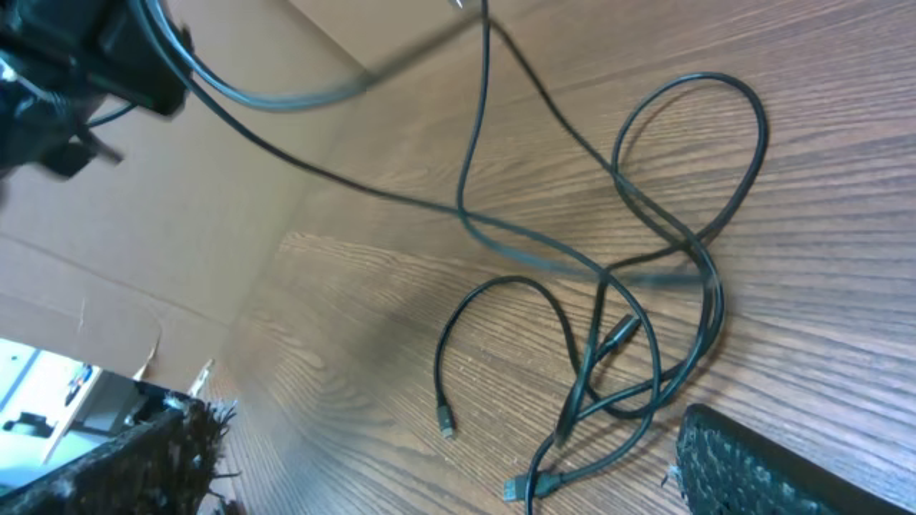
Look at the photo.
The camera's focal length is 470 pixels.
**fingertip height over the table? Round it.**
20cm.

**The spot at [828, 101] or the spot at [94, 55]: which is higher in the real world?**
The spot at [94, 55].

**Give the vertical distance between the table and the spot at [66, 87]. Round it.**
31cm.

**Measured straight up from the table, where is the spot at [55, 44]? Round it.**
32cm.

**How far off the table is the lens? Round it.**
27cm.

